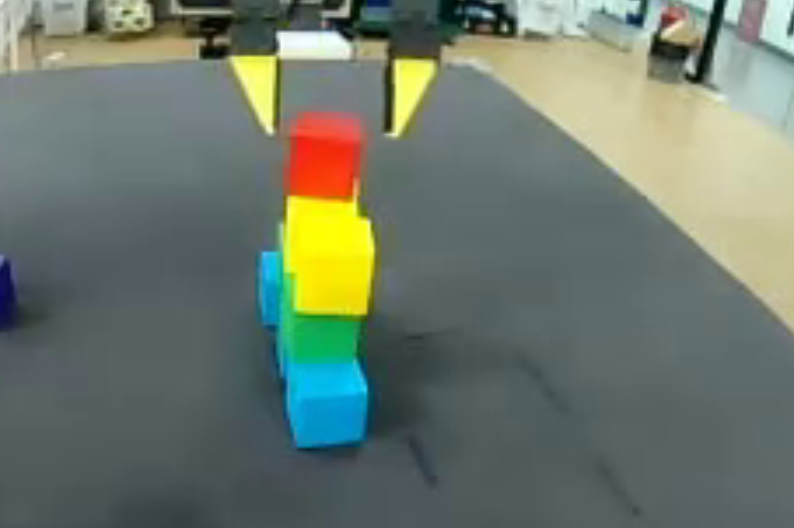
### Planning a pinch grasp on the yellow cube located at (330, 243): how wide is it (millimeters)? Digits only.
36

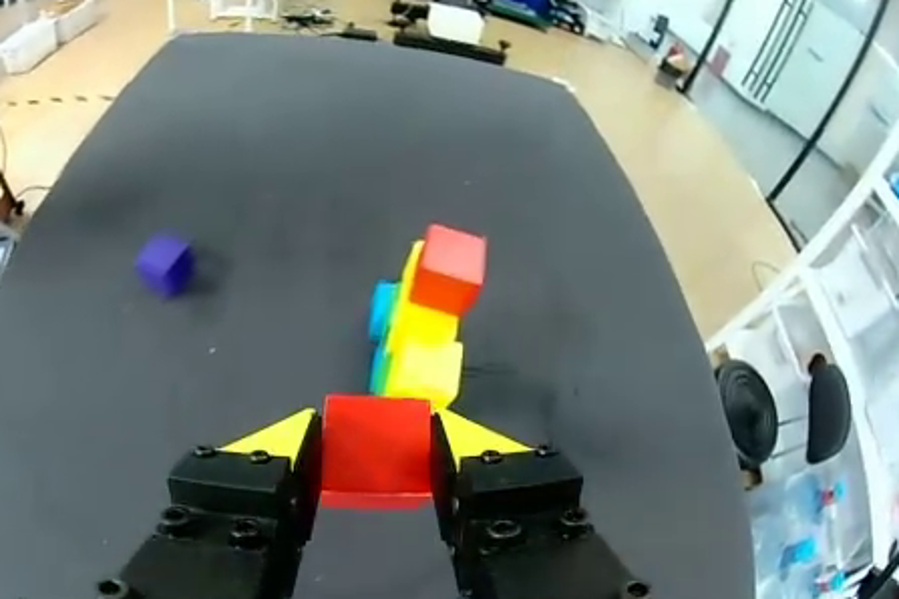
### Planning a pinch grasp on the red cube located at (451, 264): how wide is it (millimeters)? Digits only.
31

